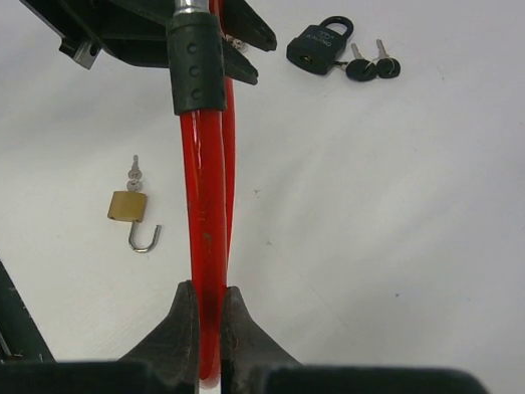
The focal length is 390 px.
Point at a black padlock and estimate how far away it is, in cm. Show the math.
Position in the image: (315, 50)
Endpoints: (305, 30), (340, 55)
Apparent size = sqrt((340 - 305)^2 + (55 - 30)^2) = 43 px
Real size ≈ 5.3 cm
Distance from the camera = focal length * real size / apparent size = 390 * 5.3 / 43 = 48.1 cm
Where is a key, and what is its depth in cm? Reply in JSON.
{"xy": [388, 67], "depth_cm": 45.3}
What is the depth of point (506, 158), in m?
0.398
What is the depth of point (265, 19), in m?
0.519
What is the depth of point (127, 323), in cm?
38.5
